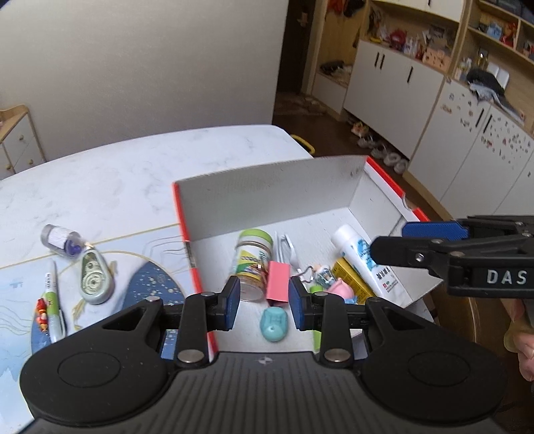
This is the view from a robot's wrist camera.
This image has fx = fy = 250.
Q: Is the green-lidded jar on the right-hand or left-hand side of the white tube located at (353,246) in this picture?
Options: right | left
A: left
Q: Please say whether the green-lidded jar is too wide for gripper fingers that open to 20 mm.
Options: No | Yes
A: Yes
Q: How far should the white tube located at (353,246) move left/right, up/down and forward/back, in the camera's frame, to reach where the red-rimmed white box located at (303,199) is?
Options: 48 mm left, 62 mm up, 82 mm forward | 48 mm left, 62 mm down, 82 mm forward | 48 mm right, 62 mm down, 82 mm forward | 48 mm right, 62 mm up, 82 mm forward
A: 48 mm left, 62 mm up, 82 mm forward
